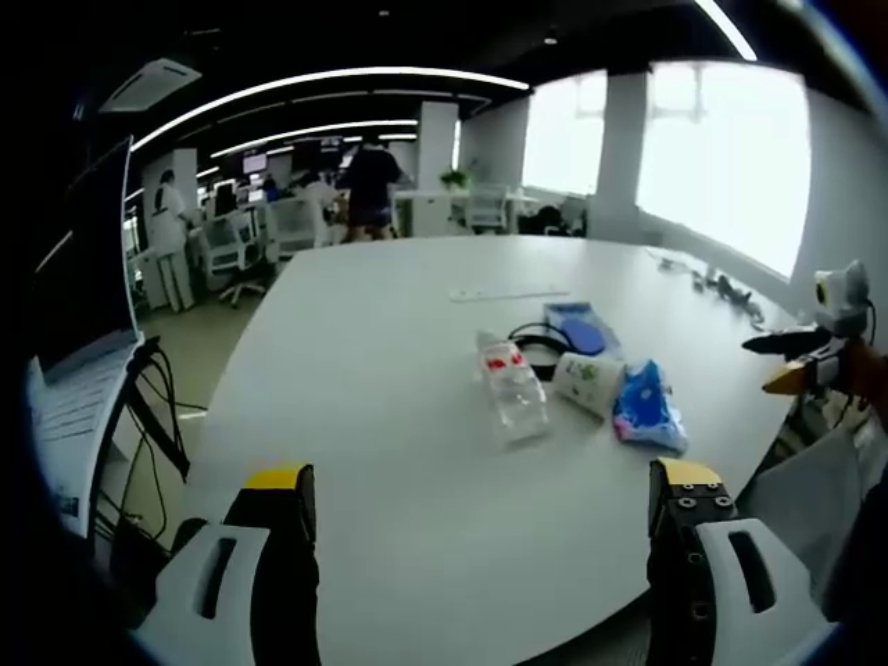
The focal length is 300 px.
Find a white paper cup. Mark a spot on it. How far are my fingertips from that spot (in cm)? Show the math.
Where the fingertips would meet: pixel (467, 454), depth: about 12.4 cm
White paper cup: pixel (587, 383), depth: about 33.2 cm
Forward = object depth - fingertip depth = 33.2 - 12.4 = 20.8 cm
Right of the fingertips: about 13.9 cm
Down from the fingertips: about 0.0 cm
Distance = sqrt(forward^2 + right^2 + down^2) = sqrt(20.8^2 + 13.9^2 + 0.0^2) = 25.0 cm
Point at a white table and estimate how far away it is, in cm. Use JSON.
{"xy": [375, 361], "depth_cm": 41.7}
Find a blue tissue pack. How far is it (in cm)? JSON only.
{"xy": [645, 408], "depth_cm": 33.4}
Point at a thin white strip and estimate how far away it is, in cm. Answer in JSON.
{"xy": [507, 294], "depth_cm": 64.9}
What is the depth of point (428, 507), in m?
0.236
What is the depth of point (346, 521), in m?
0.211
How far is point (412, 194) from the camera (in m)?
2.894
